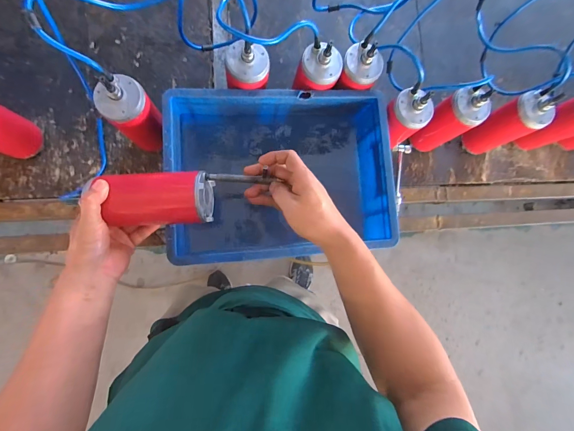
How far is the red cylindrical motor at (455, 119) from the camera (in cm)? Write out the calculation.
Edge pixels: (409, 139), (491, 93)
Real size: about 20.2 cm
Size in the image = sqrt((491 - 409)^2 + (139 - 93)^2) = 94 px
Focal length: about 300 px
Distance = focal length * real size / size in the image = 300 * 20.2 / 94 = 64.5 cm
